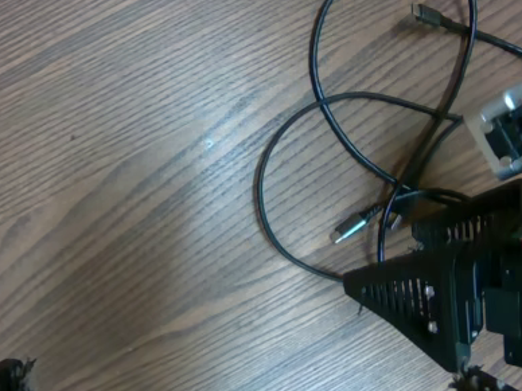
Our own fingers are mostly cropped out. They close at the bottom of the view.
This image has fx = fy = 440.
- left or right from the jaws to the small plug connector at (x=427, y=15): Right.
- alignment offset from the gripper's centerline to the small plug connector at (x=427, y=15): Right: 5.3 inches; up: 3.0 inches.
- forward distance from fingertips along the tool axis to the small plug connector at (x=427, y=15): 11.6 inches.
